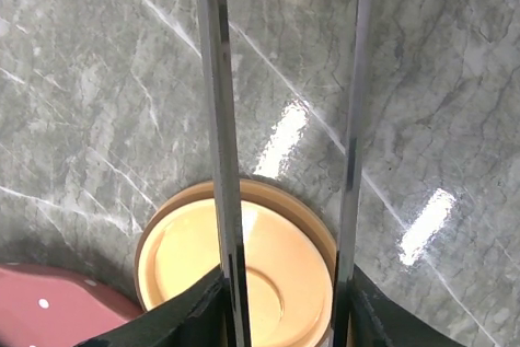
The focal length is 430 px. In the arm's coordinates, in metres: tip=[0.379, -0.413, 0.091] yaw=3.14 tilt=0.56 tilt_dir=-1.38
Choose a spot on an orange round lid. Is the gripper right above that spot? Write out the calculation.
Orange round lid: pixel (289, 280)
Where the gripper would land: (315, 205)
Error right in the picture ~ -0.012 m
Error up in the picture ~ -0.039 m
Picture right, in the arm's axes = (cos(yaw), sin(yaw)) = (cos(3.14), sin(3.14)) = (-1.000, 0.002)
Picture up, in the arm's axes = (-sin(yaw), cos(yaw)) = (-0.002, -1.000)
Move = error right * picture right + error up * picture up = -0.012 * (-1.000, 0.002) + (-0.039) * (-0.002, -1.000) = (0.012, 0.039) m
Target = tip + move = (0.379, -0.413) + (0.012, 0.039) = (0.391, -0.374) m
Length of the move = sqrt(0.012**2 + 0.039**2) = 0.041 m
Lined up (within 0.02 m)? 0.041 >= 0.02, so no
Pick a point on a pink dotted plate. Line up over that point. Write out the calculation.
Pink dotted plate: pixel (33, 308)
Where the gripper would land: (315, 205)
Error right in the picture ~ -0.169 m
Error up in the picture ~ -0.071 m
Picture right, in the arm's axes = (cos(yaw), sin(yaw)) = (cos(3.14), sin(3.14)) = (-1.000, 0.002)
Picture up, in the arm's axes = (-sin(yaw), cos(yaw)) = (-0.002, -1.000)
Move = error right * picture right + error up * picture up = -0.169 * (-1.000, 0.002) + (-0.071) * (-0.002, -1.000) = (0.169, 0.071) m
Target = tip + move = (0.379, -0.413) + (0.169, 0.071) = (0.548, -0.342) m
Length of the move = sqrt(0.169**2 + 0.071**2) = 0.183 m
Already lined up (within 0.02 m)? 0.183 >= 0.02, so no
